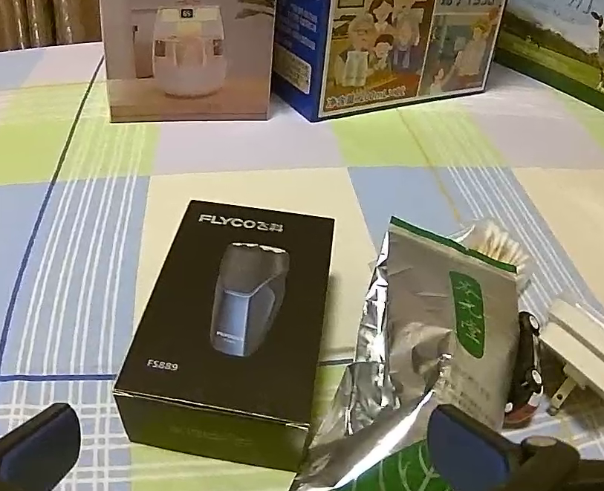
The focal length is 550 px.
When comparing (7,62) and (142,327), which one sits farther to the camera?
(7,62)

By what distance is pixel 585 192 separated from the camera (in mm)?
435

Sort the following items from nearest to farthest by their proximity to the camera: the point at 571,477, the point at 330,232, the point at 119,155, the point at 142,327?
1. the point at 571,477
2. the point at 142,327
3. the point at 330,232
4. the point at 119,155

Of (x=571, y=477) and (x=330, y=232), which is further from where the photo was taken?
(x=330, y=232)

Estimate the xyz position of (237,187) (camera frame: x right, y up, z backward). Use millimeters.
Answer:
(-45, 41, -384)

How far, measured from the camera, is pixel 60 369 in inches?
10.01

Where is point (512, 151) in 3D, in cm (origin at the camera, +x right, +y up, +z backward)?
(18.9, 8.6, -46.9)

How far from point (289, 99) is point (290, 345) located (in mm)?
303

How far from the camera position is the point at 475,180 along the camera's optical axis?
0.424 m

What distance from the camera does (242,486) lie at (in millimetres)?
221

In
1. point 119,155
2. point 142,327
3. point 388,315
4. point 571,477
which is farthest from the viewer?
point 119,155

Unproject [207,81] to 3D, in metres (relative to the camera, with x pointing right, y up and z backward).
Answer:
(-0.074, 0.132, -0.427)

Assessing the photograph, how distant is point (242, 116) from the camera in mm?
452

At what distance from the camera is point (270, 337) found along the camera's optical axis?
0.758ft

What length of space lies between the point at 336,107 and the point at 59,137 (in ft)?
0.767

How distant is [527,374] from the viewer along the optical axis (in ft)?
0.814

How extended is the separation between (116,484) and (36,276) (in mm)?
144

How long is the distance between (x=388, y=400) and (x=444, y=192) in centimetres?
22.2

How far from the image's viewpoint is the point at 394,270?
0.279 metres

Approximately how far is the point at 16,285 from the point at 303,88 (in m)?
0.283

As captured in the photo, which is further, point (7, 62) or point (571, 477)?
point (7, 62)

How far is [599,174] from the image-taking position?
46.1 cm

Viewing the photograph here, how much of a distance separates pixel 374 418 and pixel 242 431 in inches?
2.13
